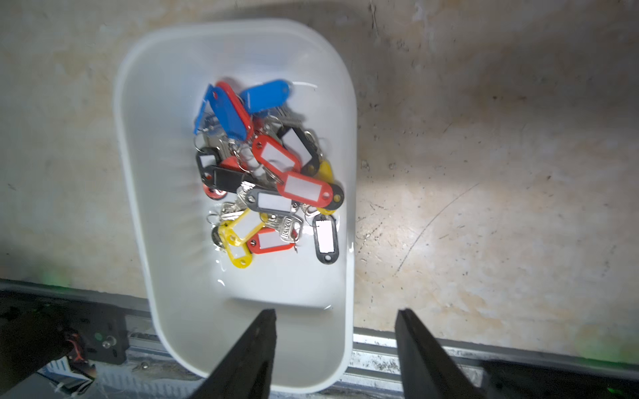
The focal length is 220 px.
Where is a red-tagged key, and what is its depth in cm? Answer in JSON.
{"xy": [271, 154], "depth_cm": 19.8}
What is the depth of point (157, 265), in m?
0.177
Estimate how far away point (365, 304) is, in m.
0.223
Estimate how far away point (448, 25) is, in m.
0.164
